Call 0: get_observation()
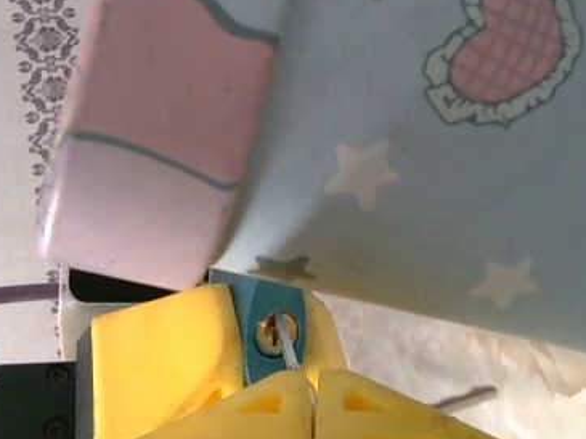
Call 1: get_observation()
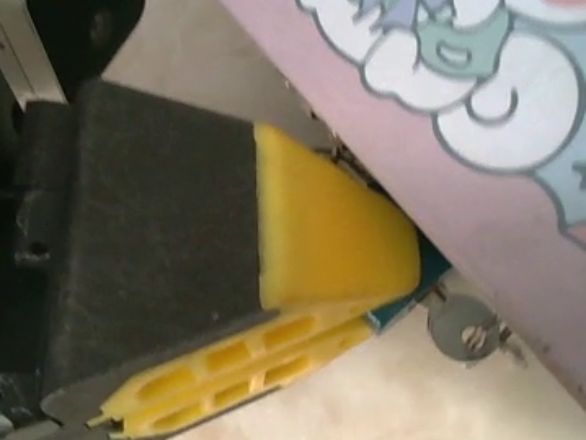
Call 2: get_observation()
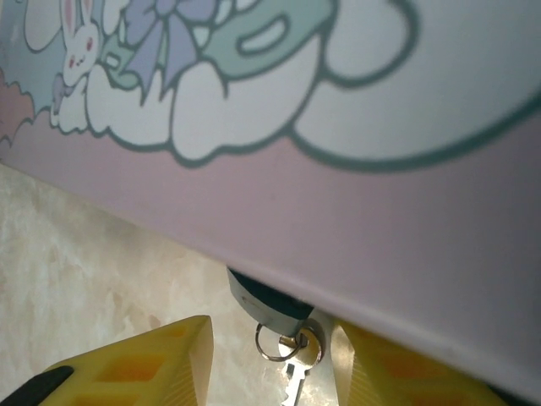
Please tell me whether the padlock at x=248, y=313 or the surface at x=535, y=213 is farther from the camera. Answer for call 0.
the padlock at x=248, y=313
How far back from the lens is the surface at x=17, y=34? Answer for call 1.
14.4 centimetres
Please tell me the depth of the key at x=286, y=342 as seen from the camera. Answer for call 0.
11.7 centimetres
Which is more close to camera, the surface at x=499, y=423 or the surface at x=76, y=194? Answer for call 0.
the surface at x=76, y=194
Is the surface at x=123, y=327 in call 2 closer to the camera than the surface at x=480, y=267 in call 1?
nope
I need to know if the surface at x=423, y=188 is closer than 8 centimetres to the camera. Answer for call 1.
nope
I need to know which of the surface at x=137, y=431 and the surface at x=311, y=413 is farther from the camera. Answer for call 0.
the surface at x=137, y=431
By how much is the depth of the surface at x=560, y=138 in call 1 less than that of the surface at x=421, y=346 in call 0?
20.4 centimetres
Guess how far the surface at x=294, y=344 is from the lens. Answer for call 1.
11.6 centimetres
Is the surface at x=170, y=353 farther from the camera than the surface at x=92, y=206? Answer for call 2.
nope
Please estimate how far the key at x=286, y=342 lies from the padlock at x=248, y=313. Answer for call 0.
0.9 centimetres
